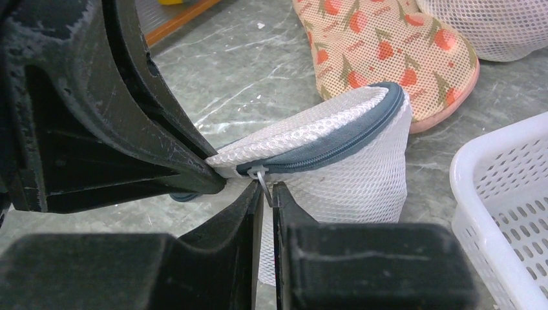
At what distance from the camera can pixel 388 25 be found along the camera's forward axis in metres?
0.327

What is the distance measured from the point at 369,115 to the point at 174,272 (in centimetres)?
12.3

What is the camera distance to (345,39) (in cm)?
34.0

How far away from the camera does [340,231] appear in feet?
0.112

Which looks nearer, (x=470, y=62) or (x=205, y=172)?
(x=205, y=172)

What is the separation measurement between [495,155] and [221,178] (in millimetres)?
192

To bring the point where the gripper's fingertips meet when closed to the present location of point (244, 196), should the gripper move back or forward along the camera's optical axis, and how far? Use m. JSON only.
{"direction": "back", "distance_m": 0.031}

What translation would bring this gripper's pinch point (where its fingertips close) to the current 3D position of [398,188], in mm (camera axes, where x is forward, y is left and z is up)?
(35, -84, -4)

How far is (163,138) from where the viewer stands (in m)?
0.106

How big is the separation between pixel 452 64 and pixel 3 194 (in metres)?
0.358

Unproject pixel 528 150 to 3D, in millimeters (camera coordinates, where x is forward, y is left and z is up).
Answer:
(210, -190, 3)

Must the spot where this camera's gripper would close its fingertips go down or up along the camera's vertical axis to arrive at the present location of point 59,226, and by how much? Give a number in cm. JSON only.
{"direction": "down", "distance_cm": 6.2}

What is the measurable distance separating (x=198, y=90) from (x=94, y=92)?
0.329 metres

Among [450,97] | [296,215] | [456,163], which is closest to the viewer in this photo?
[296,215]

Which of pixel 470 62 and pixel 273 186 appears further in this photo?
pixel 470 62

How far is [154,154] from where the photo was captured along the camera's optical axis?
99 millimetres

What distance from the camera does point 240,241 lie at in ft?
0.233

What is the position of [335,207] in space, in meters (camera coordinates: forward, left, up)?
(0.158, -0.032, -0.030)

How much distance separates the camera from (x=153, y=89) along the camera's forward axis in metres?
0.102

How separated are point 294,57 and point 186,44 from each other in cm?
16.7

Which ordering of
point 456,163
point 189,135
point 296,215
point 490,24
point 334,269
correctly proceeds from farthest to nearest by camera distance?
point 490,24, point 456,163, point 189,135, point 296,215, point 334,269

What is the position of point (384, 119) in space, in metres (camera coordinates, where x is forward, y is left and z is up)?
(0.140, -0.053, 0.017)

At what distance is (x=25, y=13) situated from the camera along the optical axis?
0.049 meters

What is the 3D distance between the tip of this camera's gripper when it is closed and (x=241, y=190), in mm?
17

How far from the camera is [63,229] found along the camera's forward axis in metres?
0.306

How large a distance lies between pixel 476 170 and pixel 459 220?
6.5cm
